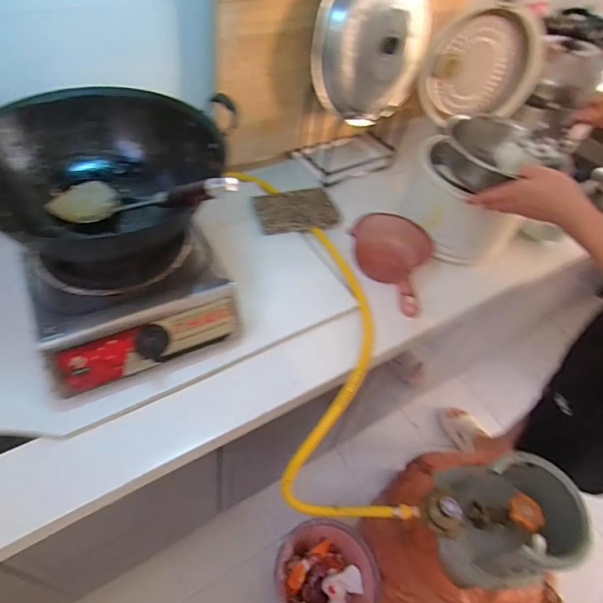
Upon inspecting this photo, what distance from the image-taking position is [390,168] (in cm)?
115.2

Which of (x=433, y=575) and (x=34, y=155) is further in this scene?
(x=433, y=575)

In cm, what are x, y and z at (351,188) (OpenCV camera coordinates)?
(11.7, -27.0, 103.5)

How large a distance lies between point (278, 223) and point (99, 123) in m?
0.391

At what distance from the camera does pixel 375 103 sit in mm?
983

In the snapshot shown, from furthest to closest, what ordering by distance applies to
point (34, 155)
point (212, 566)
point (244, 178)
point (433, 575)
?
point (212, 566)
point (244, 178)
point (433, 575)
point (34, 155)

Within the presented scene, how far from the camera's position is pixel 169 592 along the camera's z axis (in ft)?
3.893

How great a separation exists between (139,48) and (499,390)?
64.80 inches

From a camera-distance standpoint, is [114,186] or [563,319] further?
[563,319]

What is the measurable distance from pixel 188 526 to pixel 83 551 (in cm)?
28.1

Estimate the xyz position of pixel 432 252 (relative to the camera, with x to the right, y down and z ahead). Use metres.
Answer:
(0.266, -0.102, 0.908)

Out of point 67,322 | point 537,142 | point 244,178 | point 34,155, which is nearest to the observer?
point 67,322

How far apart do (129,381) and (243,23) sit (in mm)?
646

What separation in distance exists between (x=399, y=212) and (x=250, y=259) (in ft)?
1.101

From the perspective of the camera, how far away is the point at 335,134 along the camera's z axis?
3.235 ft

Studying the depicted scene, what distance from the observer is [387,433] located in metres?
1.501

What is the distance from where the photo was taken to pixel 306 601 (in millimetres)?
1109

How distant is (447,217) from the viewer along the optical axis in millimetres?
870

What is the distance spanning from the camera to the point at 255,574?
48.82 inches

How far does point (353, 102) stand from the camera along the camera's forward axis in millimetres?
944

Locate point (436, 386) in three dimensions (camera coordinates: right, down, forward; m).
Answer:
(0.519, 0.327, 1.732)

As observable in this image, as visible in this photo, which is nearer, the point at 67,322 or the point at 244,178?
the point at 67,322

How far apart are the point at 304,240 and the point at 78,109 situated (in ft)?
1.577
